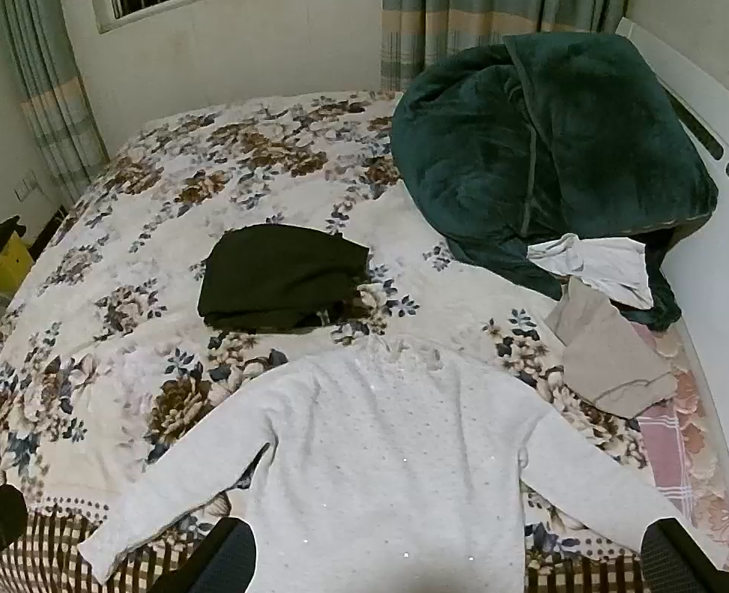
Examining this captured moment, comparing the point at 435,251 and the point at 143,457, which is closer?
the point at 143,457

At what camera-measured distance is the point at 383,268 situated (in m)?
0.983

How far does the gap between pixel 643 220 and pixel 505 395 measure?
1.692 feet

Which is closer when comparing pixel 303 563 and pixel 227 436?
pixel 303 563

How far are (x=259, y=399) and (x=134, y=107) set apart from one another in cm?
188.0

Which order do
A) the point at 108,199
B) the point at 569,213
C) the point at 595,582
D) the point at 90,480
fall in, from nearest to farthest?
the point at 595,582, the point at 90,480, the point at 569,213, the point at 108,199

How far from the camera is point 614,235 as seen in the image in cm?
90.0

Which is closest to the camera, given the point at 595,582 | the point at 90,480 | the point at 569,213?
the point at 595,582

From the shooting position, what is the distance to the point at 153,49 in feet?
5.638

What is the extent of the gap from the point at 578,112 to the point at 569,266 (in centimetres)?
39.4

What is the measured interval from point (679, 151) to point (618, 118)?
0.528 ft

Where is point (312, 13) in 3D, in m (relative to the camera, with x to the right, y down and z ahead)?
(-0.264, -1.166, 1.617)

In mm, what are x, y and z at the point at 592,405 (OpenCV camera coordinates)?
(390, 180, 701)

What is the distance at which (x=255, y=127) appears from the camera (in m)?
1.503

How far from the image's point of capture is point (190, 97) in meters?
1.898

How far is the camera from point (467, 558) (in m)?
0.546

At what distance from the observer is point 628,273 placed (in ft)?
2.824

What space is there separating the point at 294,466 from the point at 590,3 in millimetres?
1768

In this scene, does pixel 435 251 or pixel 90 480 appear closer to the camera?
pixel 90 480

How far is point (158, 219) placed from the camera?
119.9 cm

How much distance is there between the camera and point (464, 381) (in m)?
0.755

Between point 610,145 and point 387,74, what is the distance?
1.087 m

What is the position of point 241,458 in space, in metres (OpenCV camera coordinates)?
(-0.207, 0.251, 0.691)
